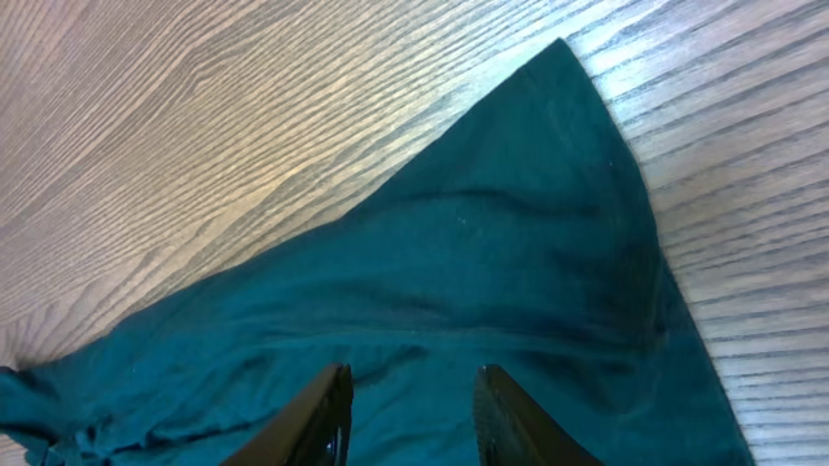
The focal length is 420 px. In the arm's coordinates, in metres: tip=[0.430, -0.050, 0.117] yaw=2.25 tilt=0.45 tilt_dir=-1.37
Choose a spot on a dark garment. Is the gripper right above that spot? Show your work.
Dark garment: at (494, 266)
Going straight down, the gripper lands at: (509, 255)
Error right in the image ≈ -0.007 m
Error up in the image ≈ -0.006 m
Image right, in the arm's axes = (cos(yaw), sin(yaw)) = (cos(2.25), sin(2.25)) = (-0.628, 0.778)
Image up, in the arm's axes = (-sin(yaw), cos(yaw)) = (-0.778, -0.628)
Move = error right * image right + error up * image up = -0.007 * (-0.628, 0.778) + (-0.006) * (-0.778, -0.628) = (0.009, -0.002) m
New position = tip + move = (0.430, -0.050) + (0.009, -0.002) = (0.439, -0.052) m
Distance to move = sqrt(0.009^2 + (-0.002)^2) = 0.009 m
Lined up (within 0.02 m)? 0.009 < 0.02, so yes
